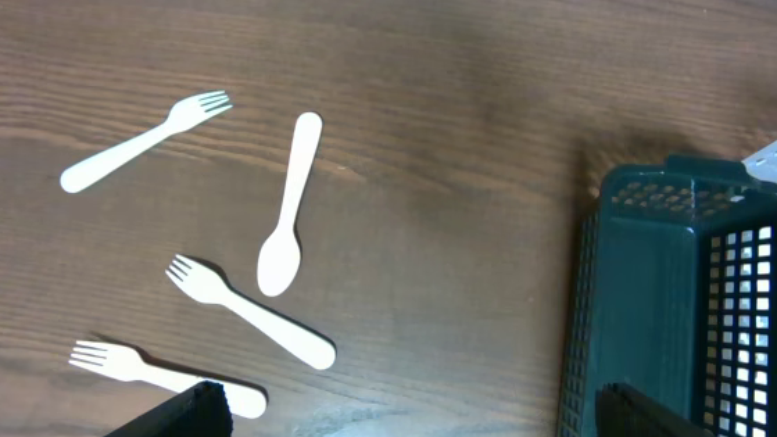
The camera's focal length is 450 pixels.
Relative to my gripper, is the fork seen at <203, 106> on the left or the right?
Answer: left
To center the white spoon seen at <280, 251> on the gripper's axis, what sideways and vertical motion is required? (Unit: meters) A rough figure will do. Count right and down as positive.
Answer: -0.10, 0.10
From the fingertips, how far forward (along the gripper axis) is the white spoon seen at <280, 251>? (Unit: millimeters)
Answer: 267
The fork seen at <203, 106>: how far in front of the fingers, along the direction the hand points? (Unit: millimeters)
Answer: 341
